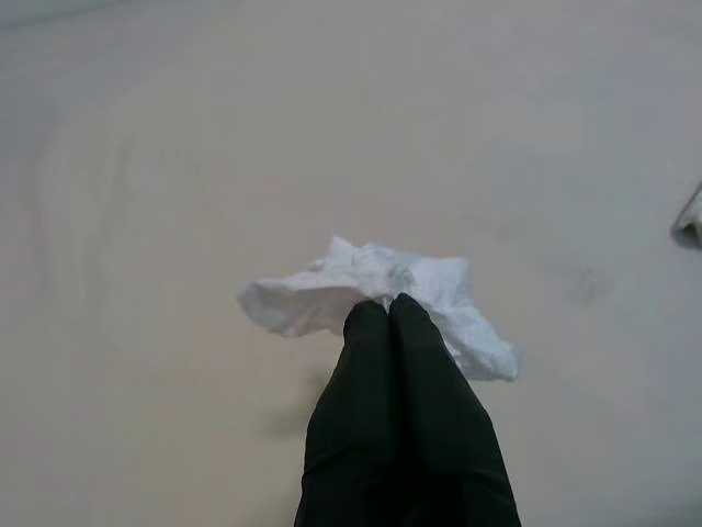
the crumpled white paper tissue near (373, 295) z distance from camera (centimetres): 10.9
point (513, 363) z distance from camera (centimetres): 11.1
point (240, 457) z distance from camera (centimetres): 20.5
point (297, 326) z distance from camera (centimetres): 12.2
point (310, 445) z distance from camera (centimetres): 6.6
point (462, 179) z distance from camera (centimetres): 30.7
